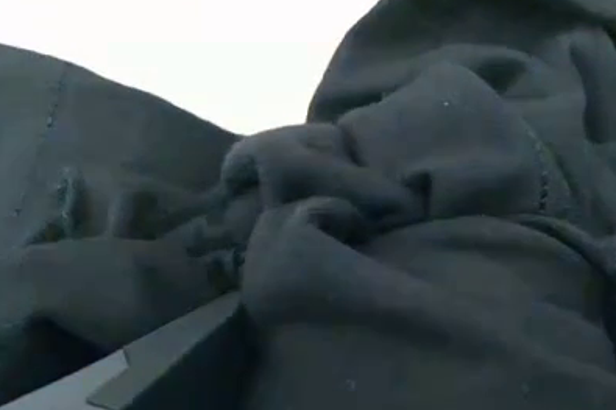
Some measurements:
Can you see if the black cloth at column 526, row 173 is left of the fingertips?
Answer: No
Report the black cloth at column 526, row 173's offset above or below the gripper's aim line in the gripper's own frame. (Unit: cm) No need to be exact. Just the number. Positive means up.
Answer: +3
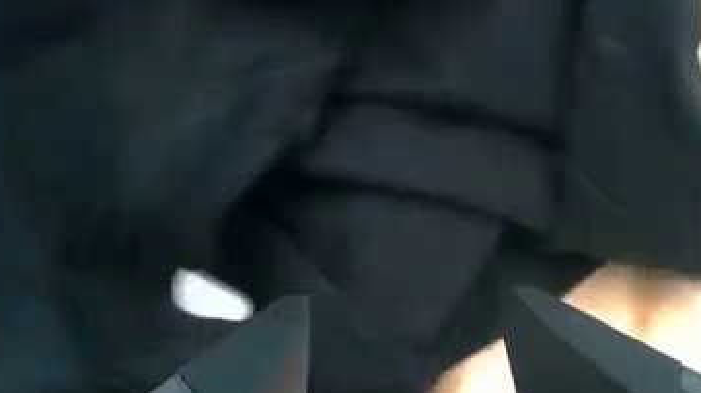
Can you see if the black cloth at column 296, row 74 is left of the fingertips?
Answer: Yes
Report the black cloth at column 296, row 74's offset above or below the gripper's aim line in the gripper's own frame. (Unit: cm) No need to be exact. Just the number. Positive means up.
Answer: +3
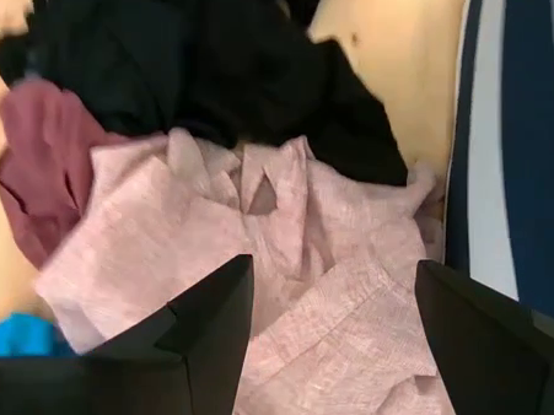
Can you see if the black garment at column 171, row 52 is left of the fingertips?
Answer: Yes
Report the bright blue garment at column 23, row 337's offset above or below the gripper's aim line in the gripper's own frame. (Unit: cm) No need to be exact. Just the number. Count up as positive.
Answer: -14
